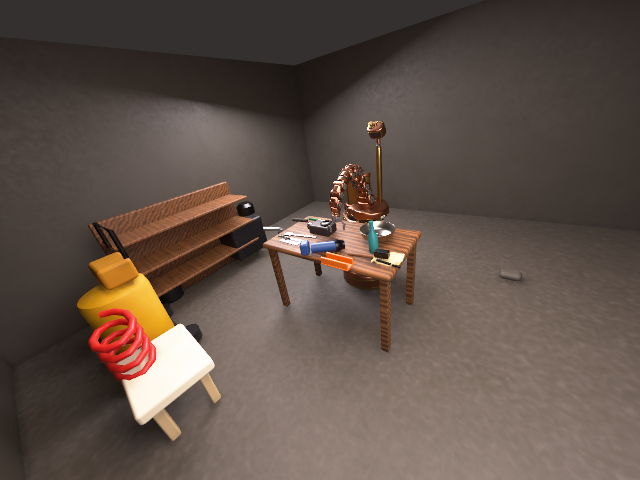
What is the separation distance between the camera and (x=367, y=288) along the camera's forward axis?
2.476 metres

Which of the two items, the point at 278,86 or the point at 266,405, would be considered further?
the point at 278,86

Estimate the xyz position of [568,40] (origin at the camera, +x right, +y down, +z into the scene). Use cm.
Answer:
(259.3, -208.2, 247.8)

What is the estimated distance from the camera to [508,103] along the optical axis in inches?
115.91

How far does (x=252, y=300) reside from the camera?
2.630 meters

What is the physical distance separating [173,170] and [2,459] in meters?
2.733

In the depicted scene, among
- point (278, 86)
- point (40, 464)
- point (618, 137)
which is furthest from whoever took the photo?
point (278, 86)

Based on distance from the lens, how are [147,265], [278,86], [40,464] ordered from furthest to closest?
[278,86] > [147,265] > [40,464]

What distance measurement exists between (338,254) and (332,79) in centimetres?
364.6

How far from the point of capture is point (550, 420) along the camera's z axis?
1.334 m

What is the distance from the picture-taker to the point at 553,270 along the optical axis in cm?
239.3

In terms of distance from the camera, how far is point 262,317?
93.44 inches

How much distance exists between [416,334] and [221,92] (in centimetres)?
388.0

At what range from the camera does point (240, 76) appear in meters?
3.558

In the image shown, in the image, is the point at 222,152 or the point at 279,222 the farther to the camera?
the point at 279,222

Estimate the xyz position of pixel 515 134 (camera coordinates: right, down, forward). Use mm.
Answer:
(2497, -1347, 3032)

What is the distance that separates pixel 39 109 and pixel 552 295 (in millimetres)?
4850

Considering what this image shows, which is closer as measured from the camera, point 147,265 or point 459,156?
point 147,265

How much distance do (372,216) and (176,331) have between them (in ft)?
6.095

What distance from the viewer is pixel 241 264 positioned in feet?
11.067

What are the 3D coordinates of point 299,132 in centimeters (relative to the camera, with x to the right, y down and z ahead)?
(-41.0, -214.9, 474.5)

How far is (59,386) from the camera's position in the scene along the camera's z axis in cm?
198.3

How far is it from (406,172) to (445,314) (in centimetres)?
267.1
